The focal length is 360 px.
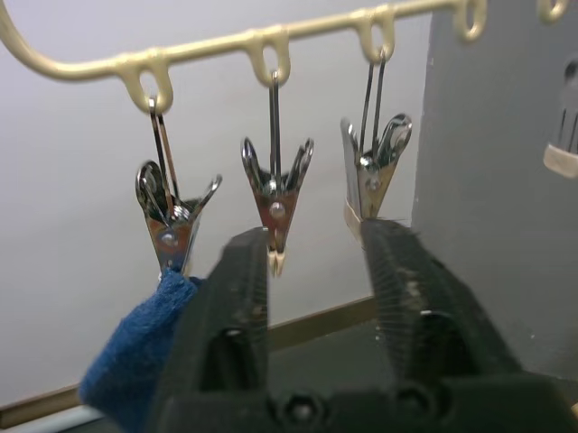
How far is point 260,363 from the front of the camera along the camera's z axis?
7.0 centimetres

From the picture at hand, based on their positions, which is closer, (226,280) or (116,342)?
(226,280)

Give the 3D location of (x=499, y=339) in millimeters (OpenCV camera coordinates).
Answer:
(38, 23, 65)

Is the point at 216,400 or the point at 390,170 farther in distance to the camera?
the point at 390,170

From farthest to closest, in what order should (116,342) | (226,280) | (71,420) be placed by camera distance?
(71,420) → (116,342) → (226,280)

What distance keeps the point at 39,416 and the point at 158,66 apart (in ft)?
3.573

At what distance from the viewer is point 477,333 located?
0.066m

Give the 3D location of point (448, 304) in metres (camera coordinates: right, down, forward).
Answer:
(0.030, 0.018, 0.070)

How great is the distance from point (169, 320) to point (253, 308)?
88 millimetres

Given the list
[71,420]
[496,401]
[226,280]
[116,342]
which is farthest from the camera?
[71,420]

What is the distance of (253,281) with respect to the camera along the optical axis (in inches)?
3.04

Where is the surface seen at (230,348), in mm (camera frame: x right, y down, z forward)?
(-12, 25, 67)

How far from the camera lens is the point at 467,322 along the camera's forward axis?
67 mm

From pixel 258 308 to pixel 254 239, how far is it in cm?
2.4

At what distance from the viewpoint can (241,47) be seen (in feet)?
0.550

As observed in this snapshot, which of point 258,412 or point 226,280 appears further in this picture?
point 226,280

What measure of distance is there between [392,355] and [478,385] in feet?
0.084

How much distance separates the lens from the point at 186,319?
0.225 feet

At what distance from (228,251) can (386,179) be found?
99mm

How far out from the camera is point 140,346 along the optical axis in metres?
0.145

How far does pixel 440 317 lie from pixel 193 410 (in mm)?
46

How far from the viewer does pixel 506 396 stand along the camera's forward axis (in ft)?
0.159

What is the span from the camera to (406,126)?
0.500ft
